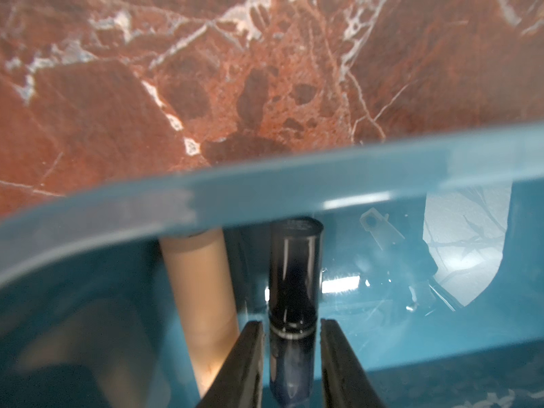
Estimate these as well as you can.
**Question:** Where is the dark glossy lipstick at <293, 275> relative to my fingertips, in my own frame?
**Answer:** Right by 0.001m, up by 0.031m, back by 0.002m

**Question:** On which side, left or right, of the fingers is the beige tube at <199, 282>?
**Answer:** Left

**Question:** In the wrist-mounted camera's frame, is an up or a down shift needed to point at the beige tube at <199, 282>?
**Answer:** Up

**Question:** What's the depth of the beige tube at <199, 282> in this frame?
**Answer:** 0.079m

